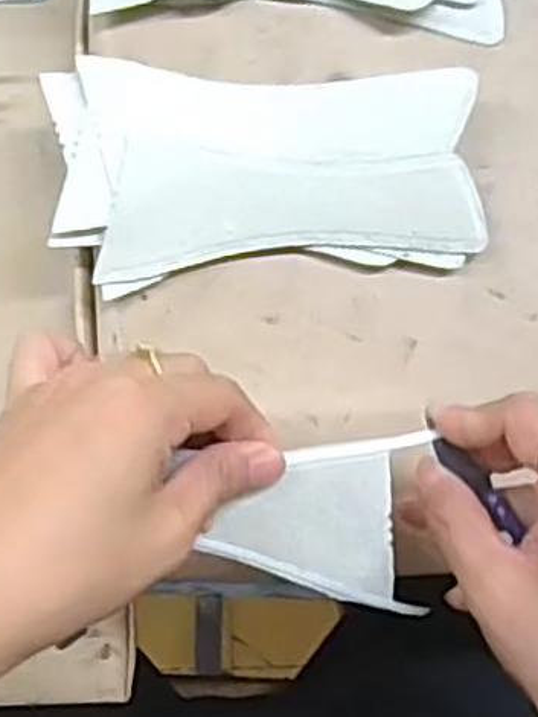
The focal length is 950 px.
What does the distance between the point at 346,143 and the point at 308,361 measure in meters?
0.090

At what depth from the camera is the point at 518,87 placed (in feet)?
1.358

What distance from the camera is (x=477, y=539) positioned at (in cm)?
31.8

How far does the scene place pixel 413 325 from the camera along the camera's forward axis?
40.4 cm

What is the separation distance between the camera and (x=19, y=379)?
313mm

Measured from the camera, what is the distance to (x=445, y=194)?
15.47 inches

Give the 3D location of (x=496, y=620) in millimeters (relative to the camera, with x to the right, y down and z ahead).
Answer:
(71, 83, 306)

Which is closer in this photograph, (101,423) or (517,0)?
(101,423)

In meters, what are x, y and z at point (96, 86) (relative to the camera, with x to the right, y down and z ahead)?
(-0.071, -0.112, 0.383)

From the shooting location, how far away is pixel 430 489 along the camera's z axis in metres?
0.339

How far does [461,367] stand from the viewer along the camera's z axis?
405mm

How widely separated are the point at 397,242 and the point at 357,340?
0.043 meters

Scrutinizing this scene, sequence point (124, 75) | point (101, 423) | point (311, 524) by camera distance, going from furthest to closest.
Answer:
point (124, 75), point (311, 524), point (101, 423)

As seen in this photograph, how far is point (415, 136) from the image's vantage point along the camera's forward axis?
389mm

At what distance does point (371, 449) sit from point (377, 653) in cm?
24.6

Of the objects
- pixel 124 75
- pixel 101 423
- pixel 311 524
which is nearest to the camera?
pixel 101 423

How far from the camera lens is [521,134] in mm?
413

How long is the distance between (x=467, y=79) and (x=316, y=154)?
65 millimetres

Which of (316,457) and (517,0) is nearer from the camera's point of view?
(316,457)

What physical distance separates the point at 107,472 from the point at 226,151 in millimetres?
175

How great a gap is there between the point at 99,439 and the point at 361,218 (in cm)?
17.6

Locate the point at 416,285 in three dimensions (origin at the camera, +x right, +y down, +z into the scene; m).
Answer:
(0.061, -0.030, 0.403)

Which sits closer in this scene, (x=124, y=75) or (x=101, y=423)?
(x=101, y=423)
